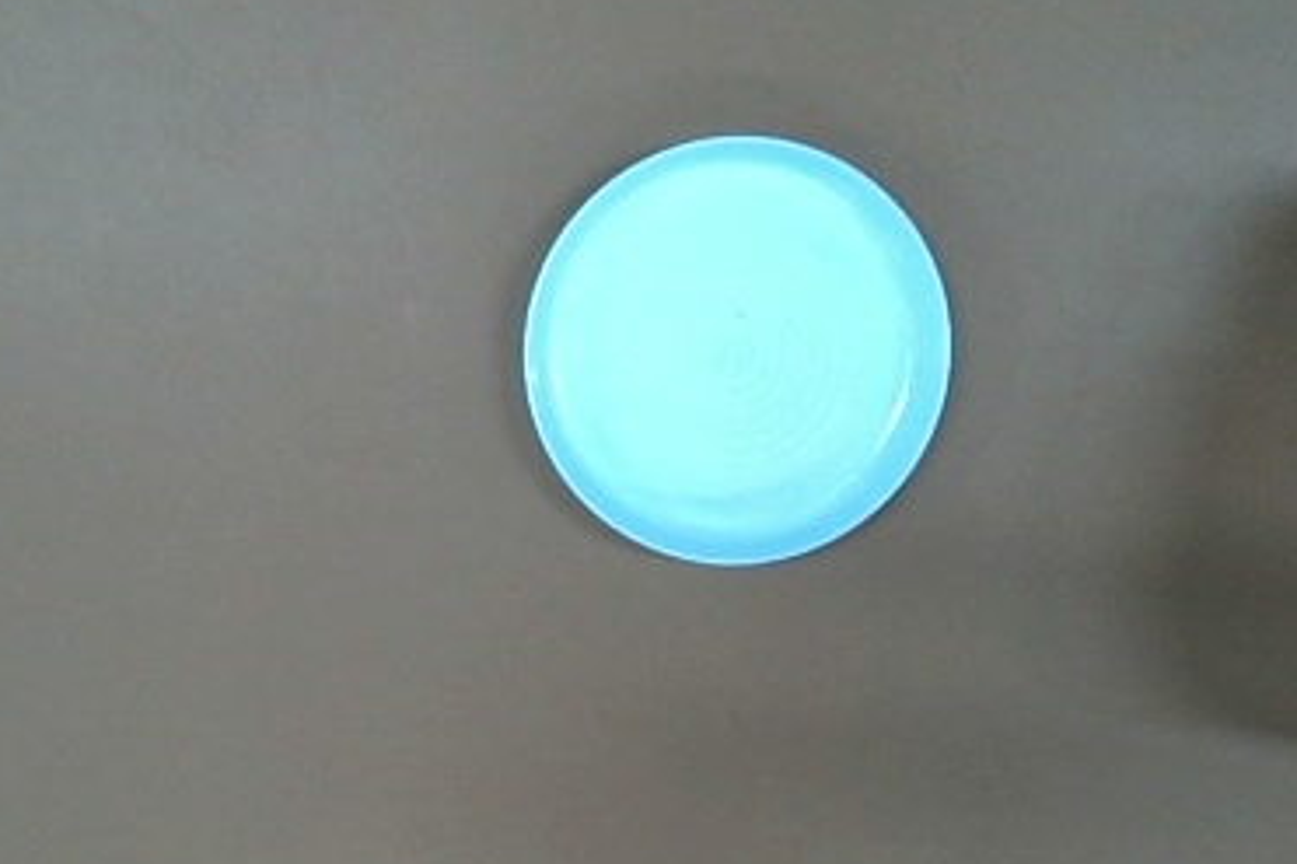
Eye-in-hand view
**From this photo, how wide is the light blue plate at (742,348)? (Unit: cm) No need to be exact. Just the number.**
19

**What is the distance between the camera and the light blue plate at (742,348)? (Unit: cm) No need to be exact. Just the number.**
61

